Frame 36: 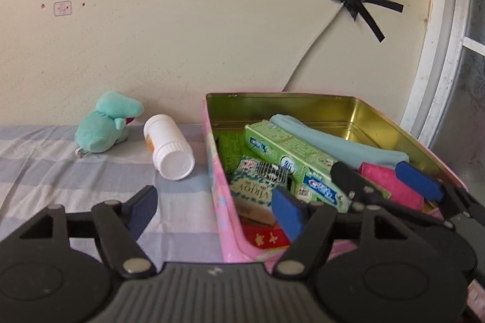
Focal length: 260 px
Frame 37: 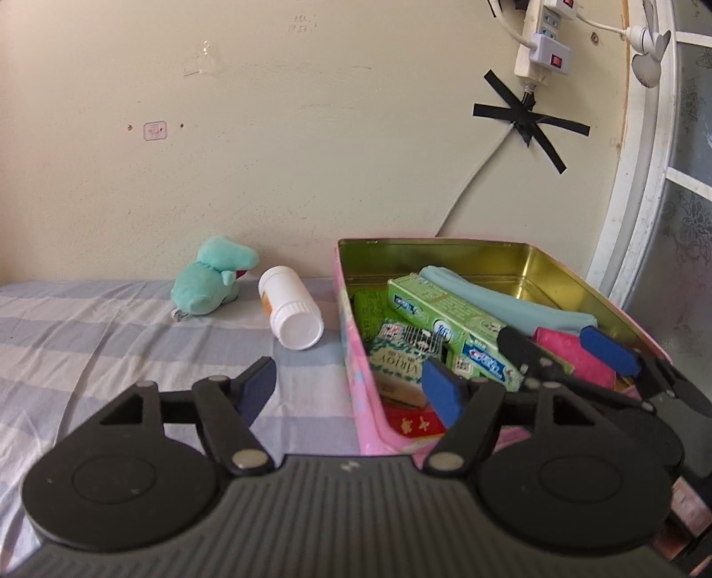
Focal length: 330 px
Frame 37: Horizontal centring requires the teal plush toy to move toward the right.
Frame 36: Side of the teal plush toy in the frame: left.
